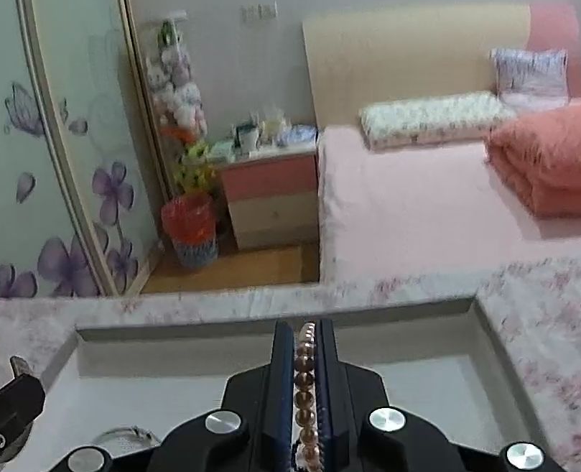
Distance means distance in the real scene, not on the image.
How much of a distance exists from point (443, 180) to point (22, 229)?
139.0 cm

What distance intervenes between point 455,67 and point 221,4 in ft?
3.958

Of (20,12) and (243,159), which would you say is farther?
(243,159)

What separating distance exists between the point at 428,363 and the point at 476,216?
0.951 metres

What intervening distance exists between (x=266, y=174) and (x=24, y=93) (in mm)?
1106

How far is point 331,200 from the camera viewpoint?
1.411 metres

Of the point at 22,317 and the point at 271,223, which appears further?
the point at 271,223

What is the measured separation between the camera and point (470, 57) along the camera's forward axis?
193.3 centimetres

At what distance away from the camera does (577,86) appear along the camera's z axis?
1.870 metres

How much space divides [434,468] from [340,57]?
2.147 m

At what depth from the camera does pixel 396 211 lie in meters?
1.251

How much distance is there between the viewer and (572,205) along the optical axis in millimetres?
1004

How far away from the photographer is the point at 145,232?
6.969 ft

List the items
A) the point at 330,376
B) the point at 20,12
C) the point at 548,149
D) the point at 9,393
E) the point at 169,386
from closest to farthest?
the point at 330,376 < the point at 9,393 < the point at 169,386 < the point at 548,149 < the point at 20,12

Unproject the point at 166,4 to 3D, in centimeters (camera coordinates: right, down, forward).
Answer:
(-64.7, -117.9, 199.4)

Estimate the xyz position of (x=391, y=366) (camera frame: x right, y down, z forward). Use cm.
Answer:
(7.1, 9.2, 29.7)

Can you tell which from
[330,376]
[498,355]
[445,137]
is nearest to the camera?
[330,376]

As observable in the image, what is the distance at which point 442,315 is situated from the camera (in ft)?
1.010

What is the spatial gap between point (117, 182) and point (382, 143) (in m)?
1.167

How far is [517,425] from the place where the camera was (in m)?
0.212

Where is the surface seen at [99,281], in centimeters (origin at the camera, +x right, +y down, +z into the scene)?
(-76.9, 18.5, 166.6)

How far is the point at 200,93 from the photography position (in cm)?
218.1

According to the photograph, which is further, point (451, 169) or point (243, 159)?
point (243, 159)
